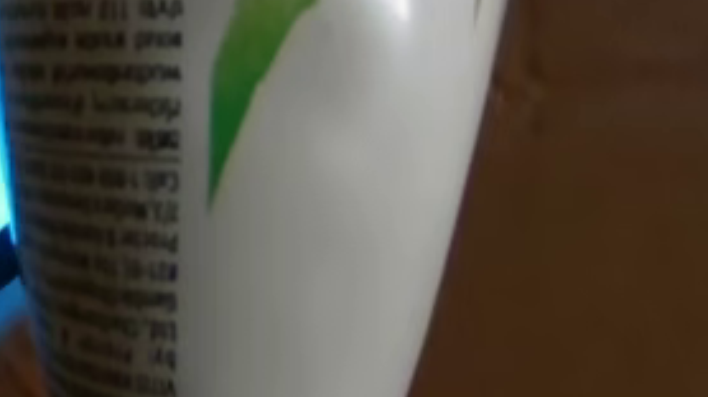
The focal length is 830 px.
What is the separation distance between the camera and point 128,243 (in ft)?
0.18

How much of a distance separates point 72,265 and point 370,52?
25mm

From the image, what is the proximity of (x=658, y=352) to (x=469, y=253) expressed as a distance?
0.06 m

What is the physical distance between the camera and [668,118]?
215 millimetres

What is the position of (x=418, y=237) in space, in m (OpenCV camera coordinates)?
(0.004, 0.003, 0.062)

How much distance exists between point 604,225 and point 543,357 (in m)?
0.05

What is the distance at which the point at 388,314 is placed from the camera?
0.201 feet

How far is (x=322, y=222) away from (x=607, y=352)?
0.715 feet

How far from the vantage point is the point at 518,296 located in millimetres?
252

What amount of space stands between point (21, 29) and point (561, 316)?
0.22 metres

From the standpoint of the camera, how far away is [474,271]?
0.25 m

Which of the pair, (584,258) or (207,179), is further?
(584,258)

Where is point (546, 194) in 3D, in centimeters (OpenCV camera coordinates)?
(5.0, -0.1, 23.3)

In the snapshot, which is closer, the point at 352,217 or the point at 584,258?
the point at 352,217

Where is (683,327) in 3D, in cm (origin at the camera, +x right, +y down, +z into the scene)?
(9.0, 3.6, 24.5)

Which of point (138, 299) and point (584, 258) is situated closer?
point (138, 299)

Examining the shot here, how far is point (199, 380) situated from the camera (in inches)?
2.19

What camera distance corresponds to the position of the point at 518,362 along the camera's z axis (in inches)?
10.42

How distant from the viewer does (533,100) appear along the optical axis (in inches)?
8.68

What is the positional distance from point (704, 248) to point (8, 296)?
18.4 cm

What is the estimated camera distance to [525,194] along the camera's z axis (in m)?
0.23
